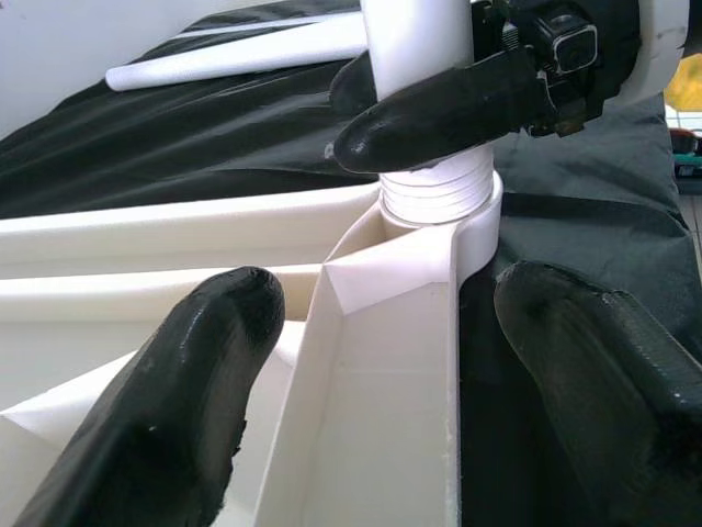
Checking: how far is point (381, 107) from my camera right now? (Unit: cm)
approximately 15 cm
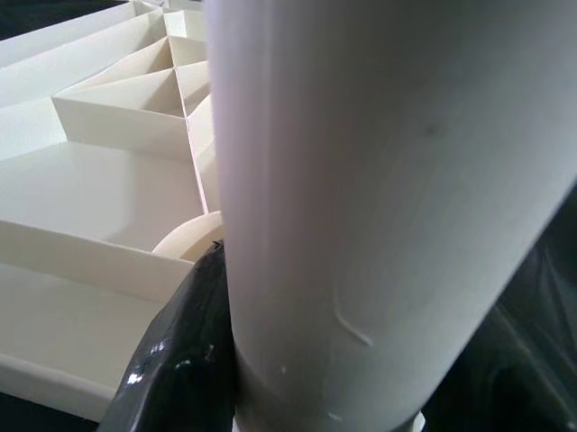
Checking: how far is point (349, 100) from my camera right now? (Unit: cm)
approximately 4 cm
